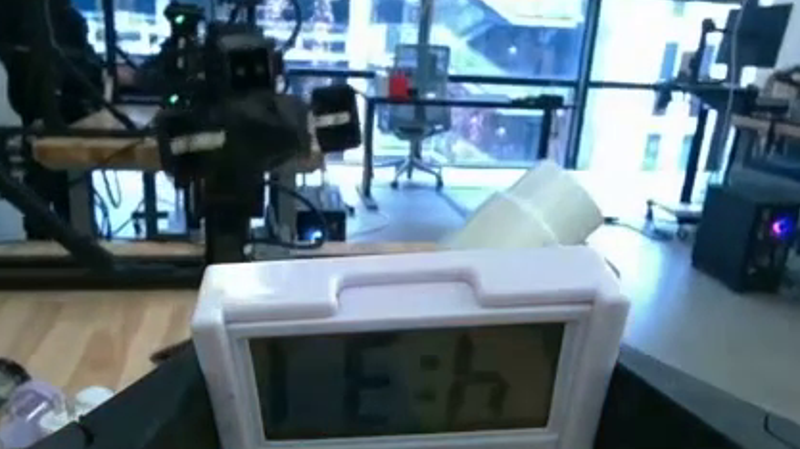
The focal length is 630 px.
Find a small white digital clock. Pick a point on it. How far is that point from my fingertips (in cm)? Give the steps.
Where the fingertips would meet: at (415, 373), depth ≈ 10.9 cm
Small white digital clock: at (403, 357), depth ≈ 9.9 cm
Forward = object depth - fingertip depth = 9.9 - 10.9 = -1.0 cm
Right of the fingertips ≈ -0.3 cm
Down from the fingertips ≈ -0.4 cm
Distance = √(forward² + right² + down²) = √((-1.0)² + (-0.3)² + (-0.4)²) = 1.1 cm
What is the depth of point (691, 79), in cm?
365.2
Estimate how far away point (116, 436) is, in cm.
7.0
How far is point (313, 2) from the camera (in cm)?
425.5
